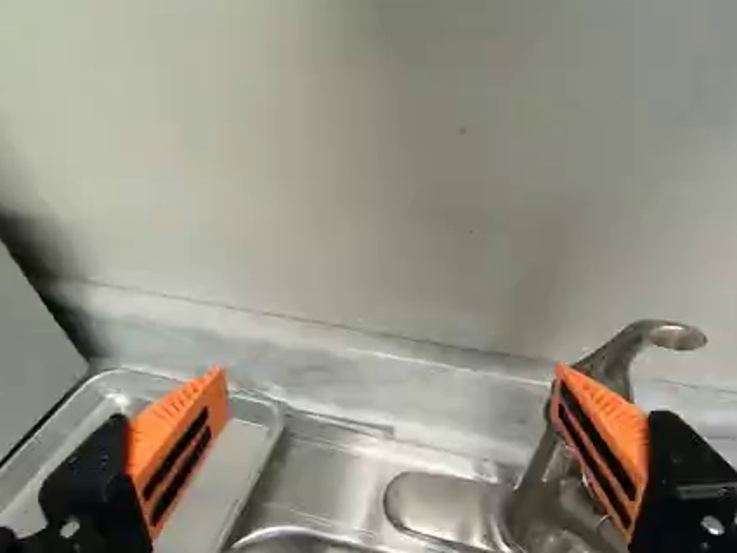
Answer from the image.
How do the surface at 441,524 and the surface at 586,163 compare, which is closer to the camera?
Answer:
the surface at 586,163
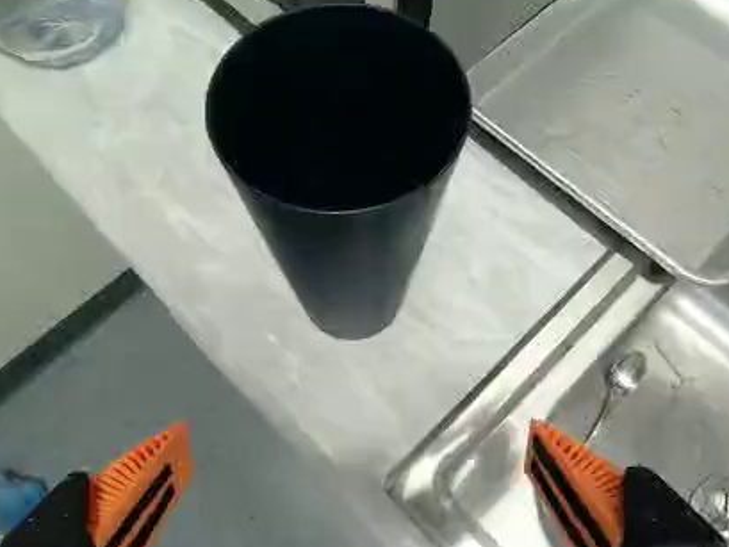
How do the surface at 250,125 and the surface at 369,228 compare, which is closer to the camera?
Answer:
the surface at 369,228
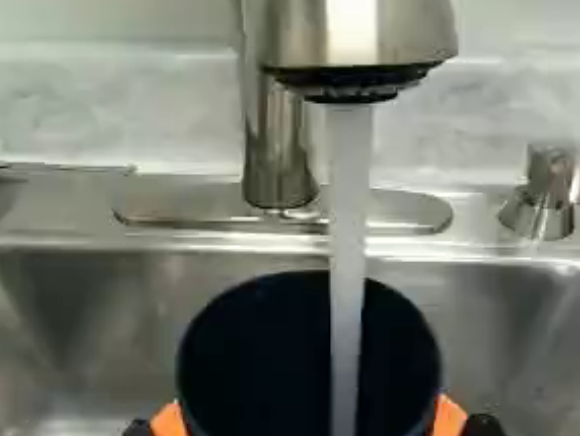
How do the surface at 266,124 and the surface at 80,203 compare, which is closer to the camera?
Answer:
the surface at 266,124
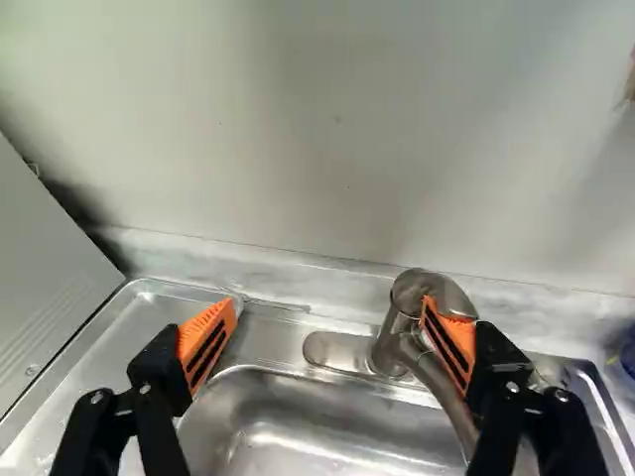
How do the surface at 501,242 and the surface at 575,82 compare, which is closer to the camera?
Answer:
the surface at 575,82
